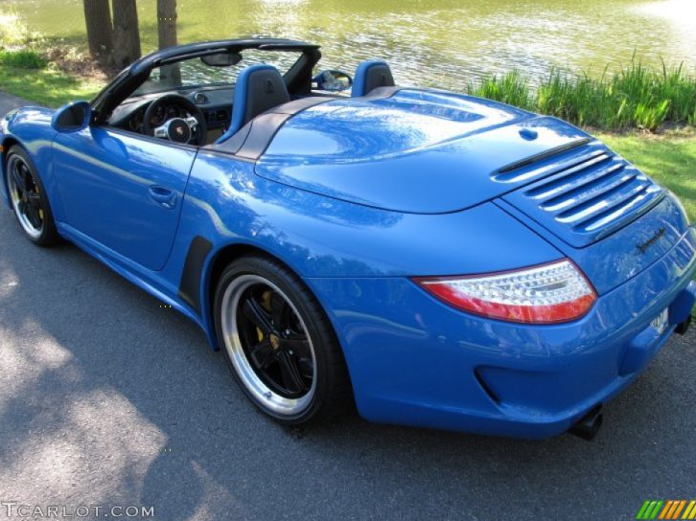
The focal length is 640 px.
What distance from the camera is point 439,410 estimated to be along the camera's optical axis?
2.09m

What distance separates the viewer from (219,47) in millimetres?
3507

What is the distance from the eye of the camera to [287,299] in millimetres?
2363

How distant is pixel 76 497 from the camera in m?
2.26

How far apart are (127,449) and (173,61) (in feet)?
6.37

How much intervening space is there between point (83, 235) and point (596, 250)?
2.80m

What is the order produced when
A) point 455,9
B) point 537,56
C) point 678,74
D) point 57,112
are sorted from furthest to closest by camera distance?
point 455,9 → point 537,56 → point 678,74 → point 57,112

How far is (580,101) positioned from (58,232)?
5929 millimetres

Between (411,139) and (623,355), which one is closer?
(623,355)

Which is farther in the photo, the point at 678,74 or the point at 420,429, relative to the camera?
the point at 678,74

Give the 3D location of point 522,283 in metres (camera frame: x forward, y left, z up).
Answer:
(1.96, -0.54, -0.07)

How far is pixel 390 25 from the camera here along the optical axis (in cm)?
1734

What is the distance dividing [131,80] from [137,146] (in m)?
0.38

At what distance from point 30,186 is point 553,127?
3.31 m

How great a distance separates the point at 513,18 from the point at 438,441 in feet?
60.0

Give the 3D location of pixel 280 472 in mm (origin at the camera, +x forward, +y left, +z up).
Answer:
(2368, 250, -785)

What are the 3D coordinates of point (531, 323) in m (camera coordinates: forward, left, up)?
(1.91, -0.55, -0.19)

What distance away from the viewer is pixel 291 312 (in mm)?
2534

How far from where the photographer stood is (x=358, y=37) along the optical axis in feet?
50.7

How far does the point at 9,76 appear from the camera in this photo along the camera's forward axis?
10.5m

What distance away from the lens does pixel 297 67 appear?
13.5 ft

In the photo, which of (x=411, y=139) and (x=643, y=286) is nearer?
(x=643, y=286)

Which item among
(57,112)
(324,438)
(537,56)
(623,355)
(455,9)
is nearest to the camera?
(623,355)
